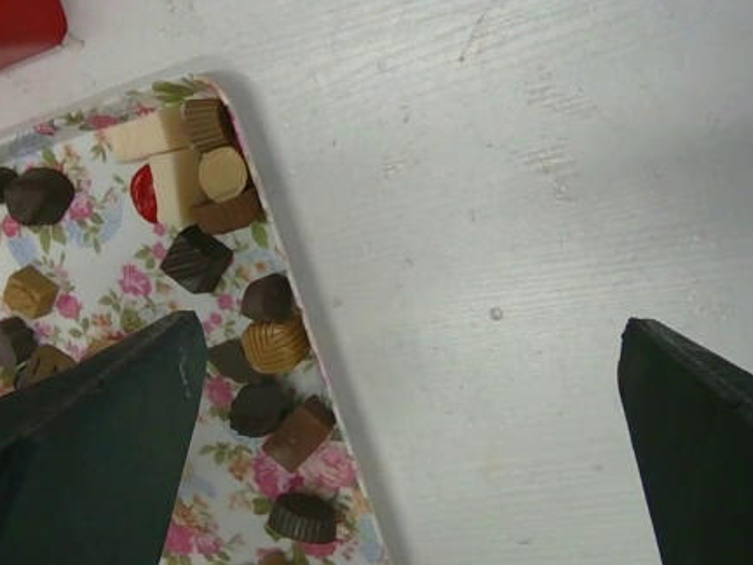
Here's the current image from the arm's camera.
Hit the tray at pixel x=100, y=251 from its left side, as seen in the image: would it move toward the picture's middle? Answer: Yes
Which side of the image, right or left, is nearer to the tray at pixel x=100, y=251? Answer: Left
